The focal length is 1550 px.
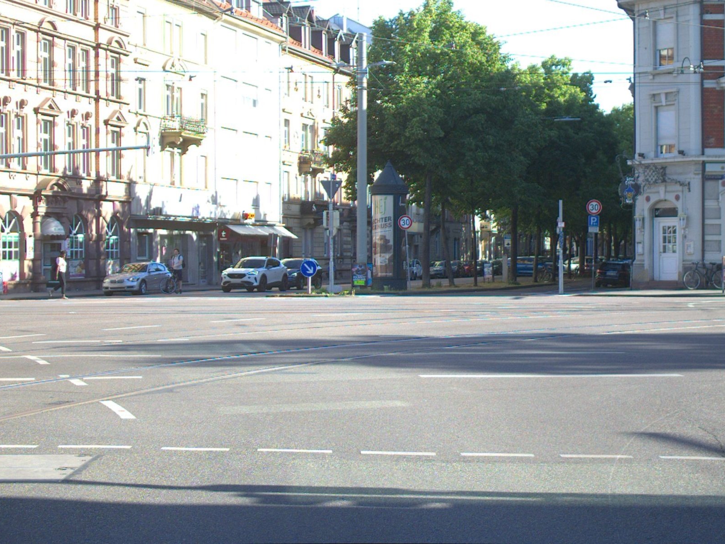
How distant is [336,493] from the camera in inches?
362

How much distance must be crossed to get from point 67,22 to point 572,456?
6121 cm

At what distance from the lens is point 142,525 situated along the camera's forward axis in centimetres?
819

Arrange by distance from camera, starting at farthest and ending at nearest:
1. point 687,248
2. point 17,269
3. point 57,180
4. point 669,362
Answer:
point 57,180
point 17,269
point 687,248
point 669,362

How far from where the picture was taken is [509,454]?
11.0m

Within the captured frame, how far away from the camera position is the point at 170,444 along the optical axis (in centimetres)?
1112

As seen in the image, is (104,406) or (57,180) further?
(57,180)

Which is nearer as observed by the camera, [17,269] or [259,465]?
[259,465]

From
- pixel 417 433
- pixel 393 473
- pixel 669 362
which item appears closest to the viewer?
pixel 393 473

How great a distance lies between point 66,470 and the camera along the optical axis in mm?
9774

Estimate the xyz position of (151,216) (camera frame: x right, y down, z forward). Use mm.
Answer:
(-10489, -2746, 77185)

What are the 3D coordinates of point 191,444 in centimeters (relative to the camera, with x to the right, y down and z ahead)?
(-123, 123, 1116)

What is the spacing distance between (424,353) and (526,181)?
182 feet

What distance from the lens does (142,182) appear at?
3009 inches

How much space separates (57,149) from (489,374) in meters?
43.0

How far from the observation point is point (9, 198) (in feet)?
210

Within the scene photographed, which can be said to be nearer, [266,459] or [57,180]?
[266,459]

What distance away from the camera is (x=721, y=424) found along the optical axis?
12821mm

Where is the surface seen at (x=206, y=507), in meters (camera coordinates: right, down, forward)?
(-0.87, 1.31, 8.71)

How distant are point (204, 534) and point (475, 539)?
54.6 inches

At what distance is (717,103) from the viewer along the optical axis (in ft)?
189

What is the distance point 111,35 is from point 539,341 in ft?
178

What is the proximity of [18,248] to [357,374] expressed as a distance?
50989 mm
